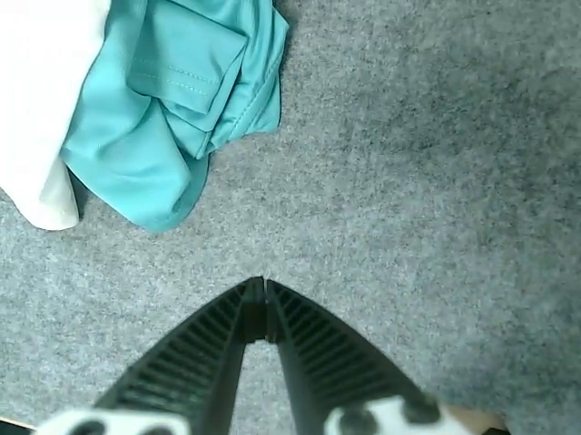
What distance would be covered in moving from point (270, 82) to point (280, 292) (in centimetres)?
13.6

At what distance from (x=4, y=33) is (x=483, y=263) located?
0.870ft

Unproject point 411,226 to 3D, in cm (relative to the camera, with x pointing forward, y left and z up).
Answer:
(23.7, -7.1, -0.4)

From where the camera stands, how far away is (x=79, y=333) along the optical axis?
275 millimetres

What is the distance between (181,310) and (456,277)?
170 mm

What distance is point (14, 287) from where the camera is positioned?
0.28 m

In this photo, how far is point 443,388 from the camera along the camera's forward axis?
0.810 feet

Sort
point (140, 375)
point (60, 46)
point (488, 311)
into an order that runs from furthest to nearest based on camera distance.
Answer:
point (488, 311) → point (60, 46) → point (140, 375)

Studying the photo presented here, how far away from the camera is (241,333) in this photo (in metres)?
0.11

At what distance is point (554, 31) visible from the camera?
213 millimetres

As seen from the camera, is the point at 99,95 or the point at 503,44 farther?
the point at 503,44

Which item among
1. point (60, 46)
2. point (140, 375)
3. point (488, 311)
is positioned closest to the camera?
point (140, 375)

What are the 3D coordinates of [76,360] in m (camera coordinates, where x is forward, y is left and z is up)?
(0.278, 0.144, -0.096)

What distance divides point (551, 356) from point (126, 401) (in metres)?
0.25

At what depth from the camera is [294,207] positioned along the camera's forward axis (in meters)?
0.24

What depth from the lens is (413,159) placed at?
0.761 ft

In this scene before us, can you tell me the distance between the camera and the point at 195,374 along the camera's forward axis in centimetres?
8.8

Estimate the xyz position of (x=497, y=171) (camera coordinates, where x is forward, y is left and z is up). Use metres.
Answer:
(0.228, -0.116, 0.026)

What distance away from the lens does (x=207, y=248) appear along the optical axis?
10.04 inches

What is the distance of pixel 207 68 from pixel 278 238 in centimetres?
10.3

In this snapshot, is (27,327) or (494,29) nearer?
(494,29)

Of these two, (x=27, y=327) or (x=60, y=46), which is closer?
(x=60, y=46)

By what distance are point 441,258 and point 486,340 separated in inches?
2.20
